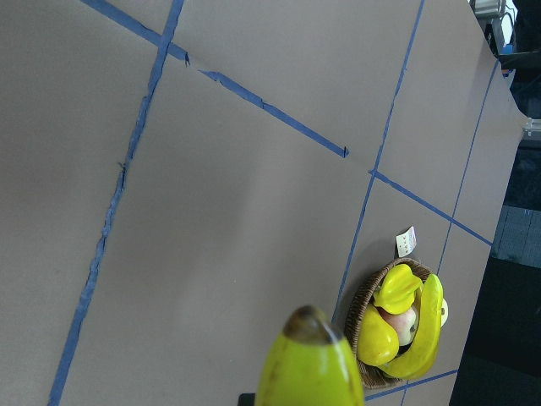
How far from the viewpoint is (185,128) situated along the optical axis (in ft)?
1.202

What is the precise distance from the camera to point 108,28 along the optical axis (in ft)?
0.989

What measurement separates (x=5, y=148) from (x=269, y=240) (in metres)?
0.288

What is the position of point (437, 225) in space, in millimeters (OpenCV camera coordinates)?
(364, 44, 859)

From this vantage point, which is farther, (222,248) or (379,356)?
(379,356)

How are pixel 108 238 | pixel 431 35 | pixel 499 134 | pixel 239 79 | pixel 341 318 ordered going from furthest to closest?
pixel 499 134 > pixel 431 35 > pixel 341 318 > pixel 239 79 > pixel 108 238

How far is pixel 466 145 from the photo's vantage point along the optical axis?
901 millimetres

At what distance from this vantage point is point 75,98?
0.294 m

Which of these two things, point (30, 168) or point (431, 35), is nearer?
point (30, 168)

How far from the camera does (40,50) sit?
27.1cm

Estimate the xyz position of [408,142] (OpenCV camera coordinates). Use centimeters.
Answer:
(24.3, -11.1, 69.4)

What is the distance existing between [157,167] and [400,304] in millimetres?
444

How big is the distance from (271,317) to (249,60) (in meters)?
0.311

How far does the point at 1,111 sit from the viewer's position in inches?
10.31

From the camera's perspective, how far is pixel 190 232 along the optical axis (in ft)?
1.284

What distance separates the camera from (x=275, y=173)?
1.525 ft

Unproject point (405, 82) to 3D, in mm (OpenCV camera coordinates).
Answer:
(221, -202, 646)

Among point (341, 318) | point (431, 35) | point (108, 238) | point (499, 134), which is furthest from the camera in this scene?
point (499, 134)

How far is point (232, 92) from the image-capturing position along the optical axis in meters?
0.396

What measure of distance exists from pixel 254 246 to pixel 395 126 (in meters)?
0.344

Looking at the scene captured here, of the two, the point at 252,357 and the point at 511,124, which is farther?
the point at 511,124

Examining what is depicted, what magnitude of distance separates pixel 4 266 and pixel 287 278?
0.322 metres

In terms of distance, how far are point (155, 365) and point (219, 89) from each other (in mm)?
280
